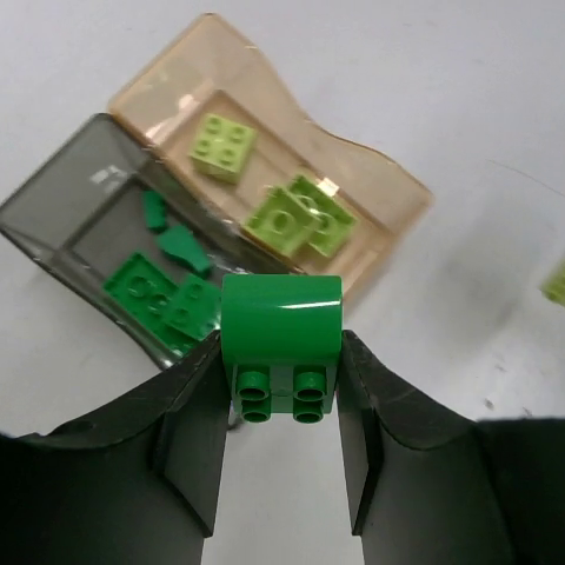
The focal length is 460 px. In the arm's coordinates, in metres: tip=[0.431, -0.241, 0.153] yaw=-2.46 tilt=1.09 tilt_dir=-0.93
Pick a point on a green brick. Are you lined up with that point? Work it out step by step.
Green brick: at (280, 340)
Spot straight below the gripper: (282, 339)
Offset right in the picture ≈ -0.001 m
Offset up in the picture ≈ -0.003 m
Picture right, in the arm's axes = (cos(yaw), sin(yaw)) = (cos(-2.46), sin(-2.46)) = (-0.777, -0.630)
Picture up, in the arm's axes = (-sin(yaw), cos(yaw)) = (0.630, -0.777)
Move = offset right × picture right + offset up × picture up = -0.001 × (-0.777, -0.630) + (-0.003) × (0.630, -0.777) = (-0.001, 0.003) m
Target = tip + move = (0.431, -0.241) + (-0.001, 0.003) = (0.430, -0.238) m
Length of the move = √((-0.001)² + 0.003²) = 0.003 m
Lined up (within 0.02 m)? 0.003 < 0.02, so yes
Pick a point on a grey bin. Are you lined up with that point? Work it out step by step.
Grey bin: at (44, 212)
Spot straight below the gripper: (282, 339)
Offset right in the picture ≈ -0.125 m
Offset up in the picture ≈ 0.077 m
Picture right, in the arm's axes = (cos(yaw), sin(yaw)) = (cos(-2.46), sin(-2.46)) = (-0.777, -0.630)
Picture up, in the arm's axes = (-sin(yaw), cos(yaw)) = (0.630, -0.777)
Move = offset right × picture right + offset up × picture up = -0.125 × (-0.777, -0.630) + 0.077 × (0.630, -0.777) = (0.146, 0.019) m
Target = tip + move = (0.431, -0.241) + (0.146, 0.019) = (0.577, -0.222) m
Length of the move = √(0.146² + 0.019²) = 0.147 m
Lined up (within 0.02 m)? 0.147 ≥ 0.02, so no
